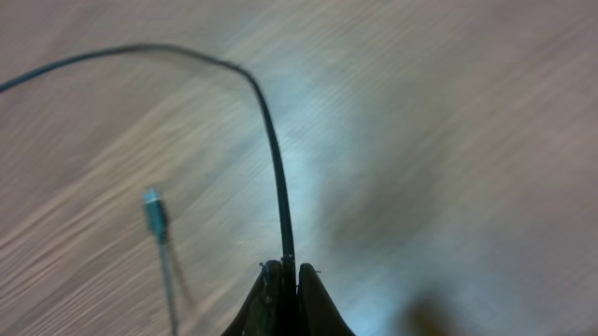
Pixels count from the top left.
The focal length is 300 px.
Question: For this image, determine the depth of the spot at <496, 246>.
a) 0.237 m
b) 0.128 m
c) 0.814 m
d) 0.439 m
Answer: a) 0.237 m

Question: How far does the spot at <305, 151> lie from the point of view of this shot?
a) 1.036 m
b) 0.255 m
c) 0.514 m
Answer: b) 0.255 m

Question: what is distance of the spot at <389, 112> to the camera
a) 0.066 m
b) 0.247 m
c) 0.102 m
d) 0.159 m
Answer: b) 0.247 m

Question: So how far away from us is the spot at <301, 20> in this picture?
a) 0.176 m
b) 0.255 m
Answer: b) 0.255 m

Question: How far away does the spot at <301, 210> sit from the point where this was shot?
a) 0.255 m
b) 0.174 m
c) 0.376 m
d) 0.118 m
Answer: a) 0.255 m

